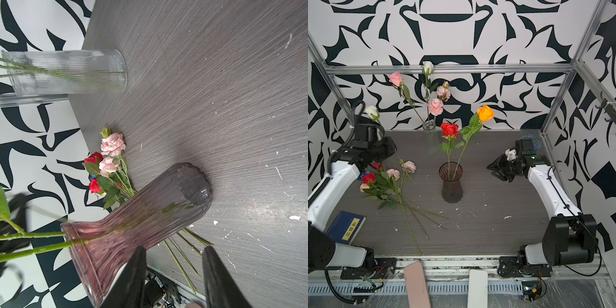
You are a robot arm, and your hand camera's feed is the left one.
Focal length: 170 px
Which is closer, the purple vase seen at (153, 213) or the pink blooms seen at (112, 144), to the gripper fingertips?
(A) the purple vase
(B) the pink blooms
A
